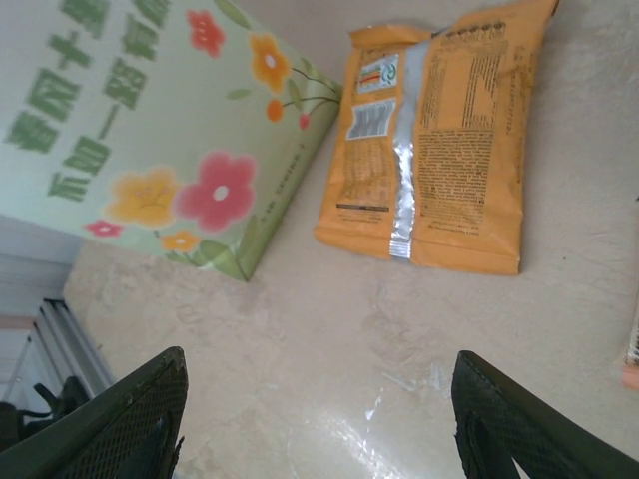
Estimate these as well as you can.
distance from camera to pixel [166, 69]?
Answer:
I'd say 23.2 centimetres.
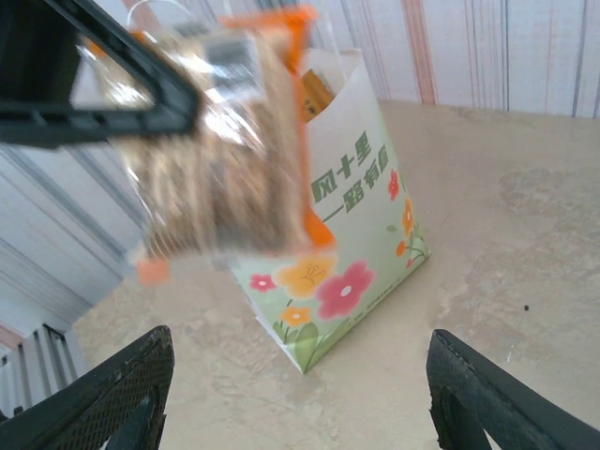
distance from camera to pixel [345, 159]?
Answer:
I'd say 26.2 centimetres.
